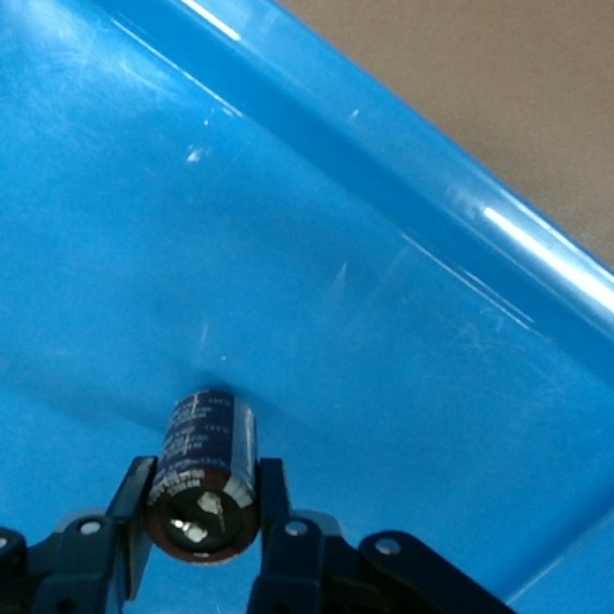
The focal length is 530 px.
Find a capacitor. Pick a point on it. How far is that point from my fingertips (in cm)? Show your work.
Where the fingertips would meet: pixel (206, 507), depth ≈ 16.4 cm
Capacitor: pixel (204, 459), depth ≈ 14.0 cm
Forward = object depth − fingertip depth = 14.0 − 16.4 = -2.4 cm
Right of the fingertips ≈ 0.1 cm
Down from the fingertips ≈ -2.2 cm
Distance = √(forward² + right² + down²) = √((-2.4)² + 0.1² + (-2.2)²) = 3.3 cm
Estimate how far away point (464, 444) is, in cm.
19.2
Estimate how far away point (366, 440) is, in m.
0.192
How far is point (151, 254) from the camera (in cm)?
16.8
